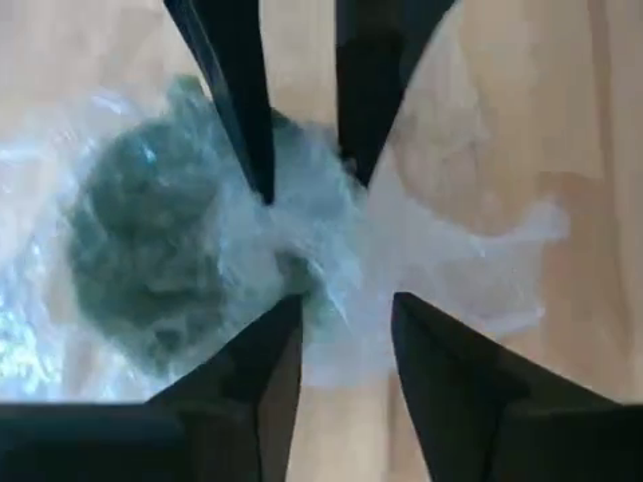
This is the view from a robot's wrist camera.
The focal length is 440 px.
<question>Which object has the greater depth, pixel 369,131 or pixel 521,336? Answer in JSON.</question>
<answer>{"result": "pixel 521,336"}</answer>
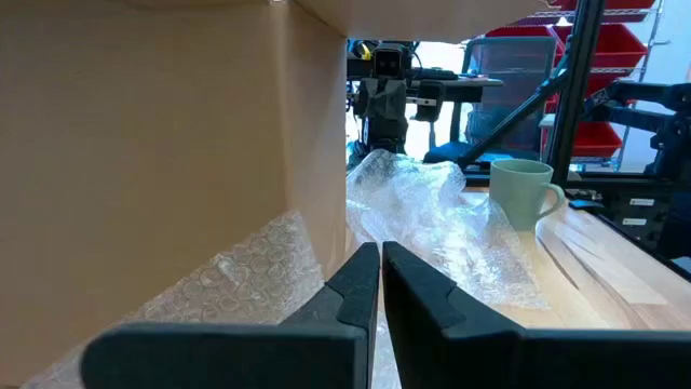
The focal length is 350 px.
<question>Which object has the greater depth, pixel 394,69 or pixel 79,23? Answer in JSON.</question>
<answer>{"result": "pixel 394,69"}</answer>
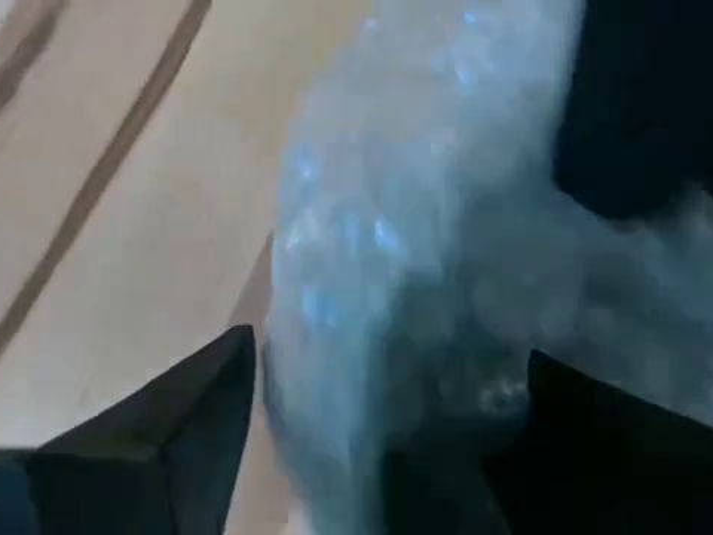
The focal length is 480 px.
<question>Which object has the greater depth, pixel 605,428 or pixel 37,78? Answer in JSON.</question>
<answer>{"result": "pixel 37,78"}</answer>
